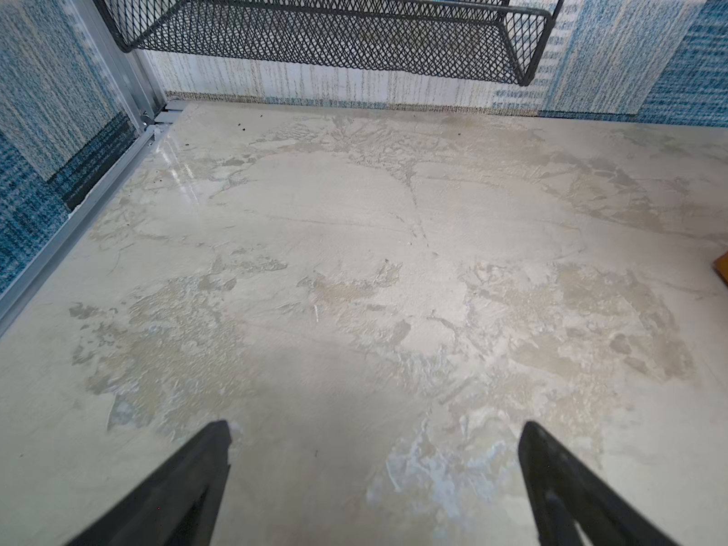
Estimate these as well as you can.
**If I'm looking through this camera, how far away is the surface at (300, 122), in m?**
0.340 m

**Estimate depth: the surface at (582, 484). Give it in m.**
0.071 m

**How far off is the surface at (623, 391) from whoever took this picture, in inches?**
6.9 in

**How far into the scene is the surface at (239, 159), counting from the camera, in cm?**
29.7 cm

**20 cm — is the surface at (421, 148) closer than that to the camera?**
nope

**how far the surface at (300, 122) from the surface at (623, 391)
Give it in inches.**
14.0 in

